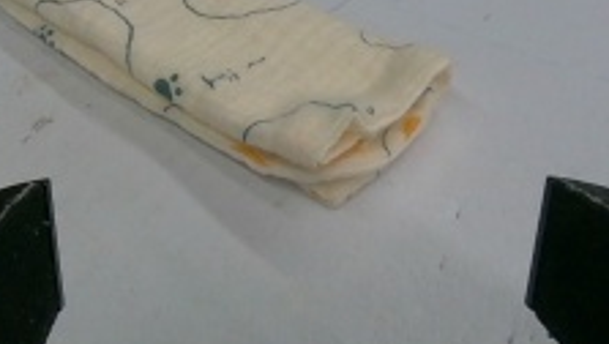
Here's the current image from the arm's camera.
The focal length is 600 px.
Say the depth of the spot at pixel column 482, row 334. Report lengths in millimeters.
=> 164mm
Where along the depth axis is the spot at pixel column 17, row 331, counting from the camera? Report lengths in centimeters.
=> 8.1cm
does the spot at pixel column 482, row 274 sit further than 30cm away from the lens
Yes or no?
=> No
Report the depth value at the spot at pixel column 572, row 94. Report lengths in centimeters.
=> 21.8cm
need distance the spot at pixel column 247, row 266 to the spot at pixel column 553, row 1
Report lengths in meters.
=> 0.167m
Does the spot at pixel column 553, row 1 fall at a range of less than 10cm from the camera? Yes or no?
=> No
